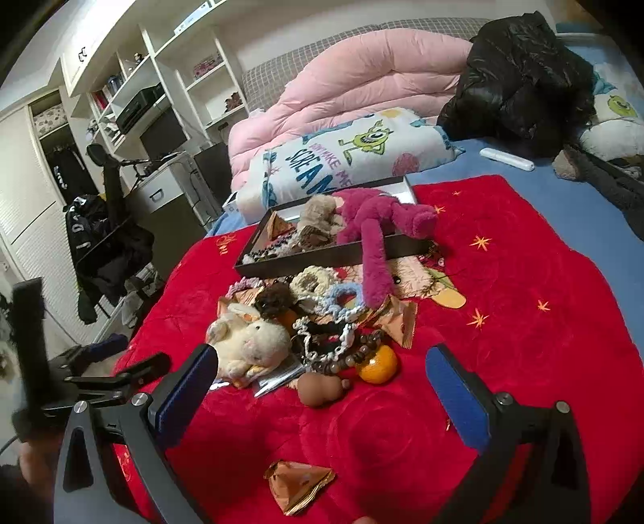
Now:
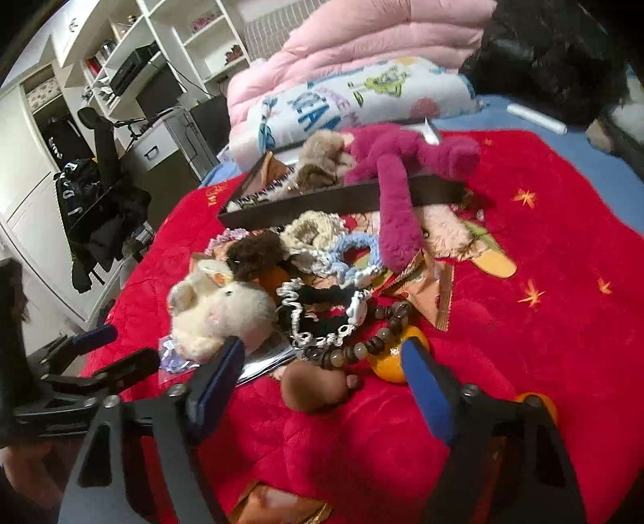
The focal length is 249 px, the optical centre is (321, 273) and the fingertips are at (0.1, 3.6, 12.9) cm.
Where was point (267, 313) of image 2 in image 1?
[285, 341]
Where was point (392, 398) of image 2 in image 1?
[374, 393]
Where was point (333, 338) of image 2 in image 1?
[332, 356]
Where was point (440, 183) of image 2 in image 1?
[410, 240]
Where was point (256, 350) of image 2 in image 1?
[276, 368]
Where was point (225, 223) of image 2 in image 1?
[241, 273]
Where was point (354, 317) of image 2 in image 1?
[345, 341]
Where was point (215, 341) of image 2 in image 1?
[246, 362]
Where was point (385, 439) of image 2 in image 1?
[369, 421]
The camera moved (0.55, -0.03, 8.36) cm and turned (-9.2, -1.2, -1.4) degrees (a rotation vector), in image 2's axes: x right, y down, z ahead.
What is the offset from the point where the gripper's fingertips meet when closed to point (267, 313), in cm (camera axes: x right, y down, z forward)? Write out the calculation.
In image 1: (285, 341)
Lens distortion: small
Corrected for the turn = (285, 341) rotated by (9.2, 1.2, 1.4) degrees = (290, 299)
Disparity in x = 290 − 267 = 23 px
Pixels from centre = 290 − 321 = -31 px
Depth = (focal length × move right − pixels from centre × move ahead) / disparity = (249 × 0.55 − (-31) × 8.36) / 23 = (136.95 − (-259.16)) / 23 = 396.11 / 23 = 17.2 cm
Right of the camera = (x − centre x) × depth / focal length = (267 − 321) × 17.2 / 249 = -3.7 cm
Down from the camera = (y − centre y) × depth / focal length = (313 − 273) × 17.2 / 249 = 2.8 cm
Offset = (right, down, depth) − fingertips = (-3.7, 2.8, 17.2) − (0.1, 3.6, 12.9) = (-3.8, -0.8, 4.3) cm
Between the fingers? no
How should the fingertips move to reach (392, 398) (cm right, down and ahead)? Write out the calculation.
In image 1: (374, 393)
Lens distortion: noticeable, but triangulation still works here
Corrected for the turn = (374, 393) rotated by (9.2, 1.2, 1.4) degrees = (374, 349)
Disparity in y = 349 − 398 = -49 px
Pixels from centre = 349 − 273 = 76 px
Depth = (focal length × move down − pixels from centre × move ahead) / disparity = (249 × (-0.03) − 76 × 8.36) / (-49) = (-7.47 − 635.36) / (-49) = -642.83 / (-49) = 13.1 cm
Right of the camera ≈ 4.2 cm
Down from the camera ≈ 7.4 cm
Offset = (right, down, depth) − fingertips = (4.2, 7.4, 13.1) − (0.1, 3.6, 12.9) = (4.1, 3.8, 0.2) cm
Between the fingers? no
